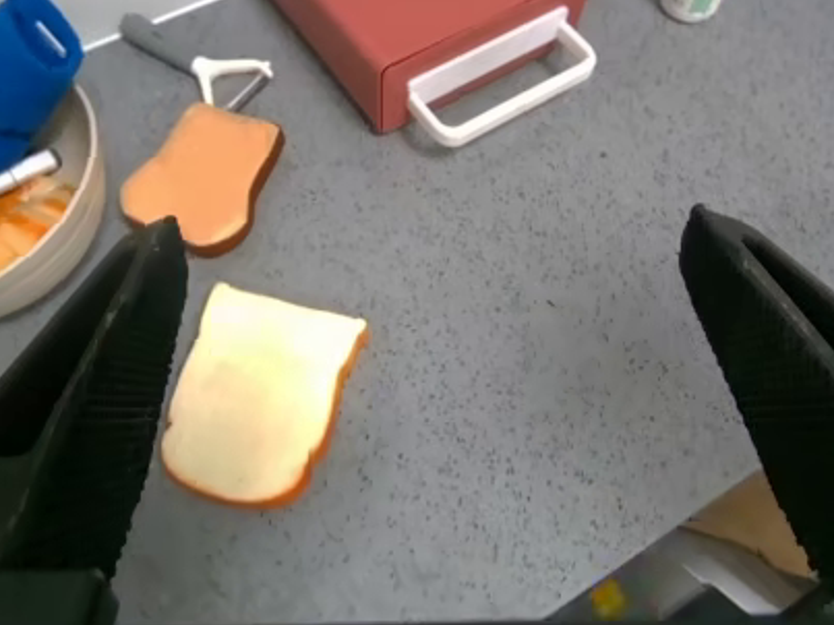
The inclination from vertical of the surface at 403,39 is 77°.
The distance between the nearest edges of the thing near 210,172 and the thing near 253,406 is 2.7cm.
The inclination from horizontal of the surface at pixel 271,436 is 1°.
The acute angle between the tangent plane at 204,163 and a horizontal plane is 2°.
